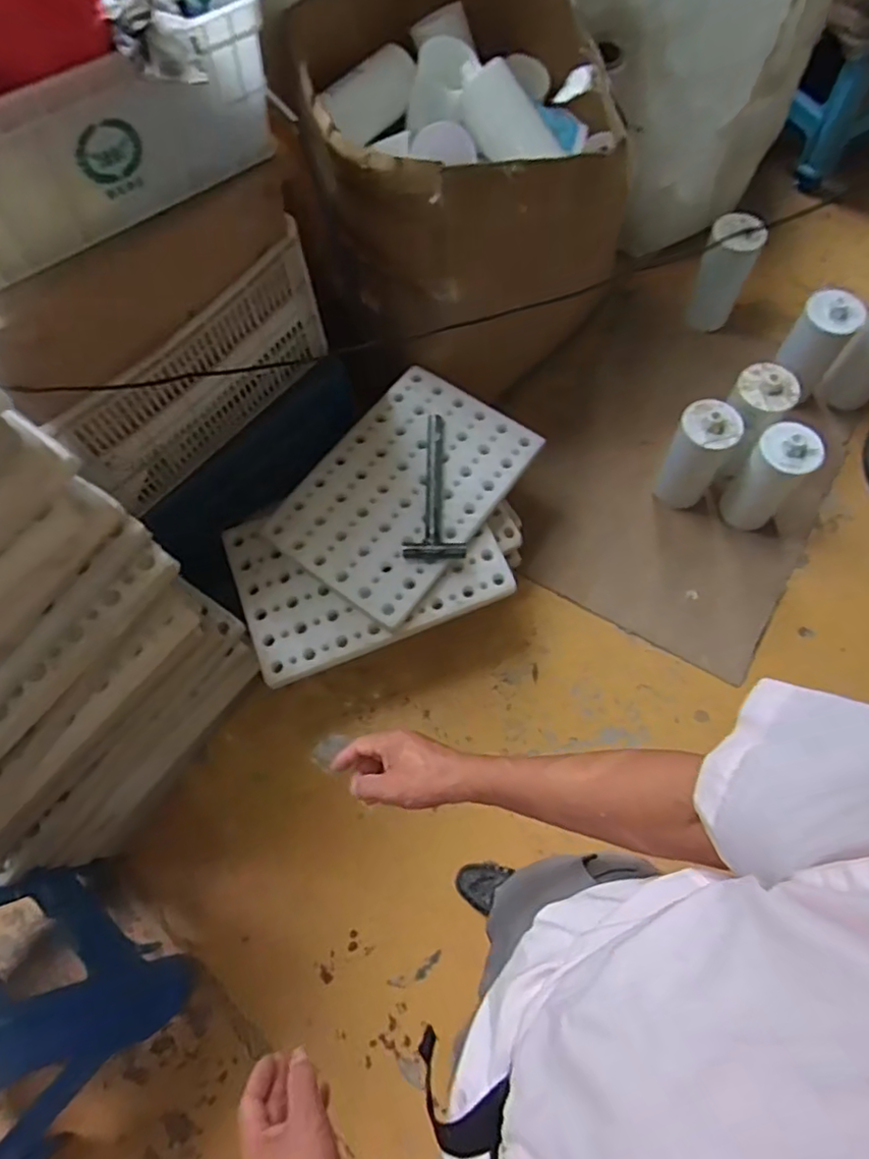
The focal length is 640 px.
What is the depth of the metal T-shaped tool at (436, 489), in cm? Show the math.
Edges: (440, 415), (412, 560)
Actual size across the view ≈ 30.5 cm
Size in pixels = √((440 − 412)² + (560 − 415)²) = 148 px
Distance = focal length × actual size / size in pixels = 640 × 30.5 / 148 = 131.9 cm
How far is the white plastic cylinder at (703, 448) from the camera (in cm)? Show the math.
Edges: (726, 403), (661, 504)
Actual size across the view ≈ 25.9 cm
Size in pixels = √((726 − 661)² + (504 − 403)²) = 120 px
Distance = focal length × actual size / size in pixels = 640 × 25.9 / 120 = 138.1 cm
